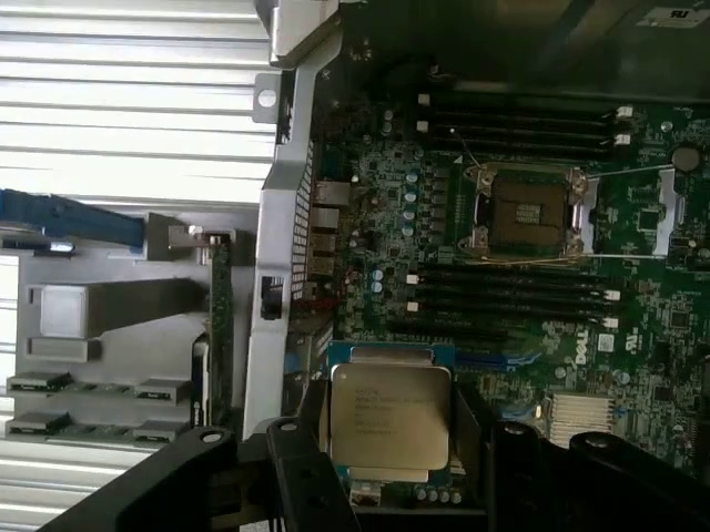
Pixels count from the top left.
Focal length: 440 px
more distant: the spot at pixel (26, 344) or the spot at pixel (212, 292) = spot at pixel (26, 344)
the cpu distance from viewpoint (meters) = 0.14
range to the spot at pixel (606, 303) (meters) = 0.33
